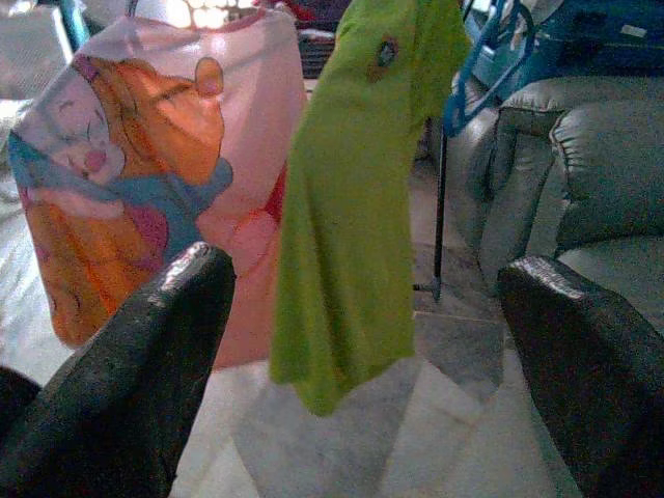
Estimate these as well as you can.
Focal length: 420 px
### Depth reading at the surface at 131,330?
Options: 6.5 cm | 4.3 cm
6.5 cm

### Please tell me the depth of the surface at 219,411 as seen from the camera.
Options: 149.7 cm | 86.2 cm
86.2 cm

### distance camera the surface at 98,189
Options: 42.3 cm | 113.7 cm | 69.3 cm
42.3 cm

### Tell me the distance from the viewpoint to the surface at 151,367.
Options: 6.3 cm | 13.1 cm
6.3 cm

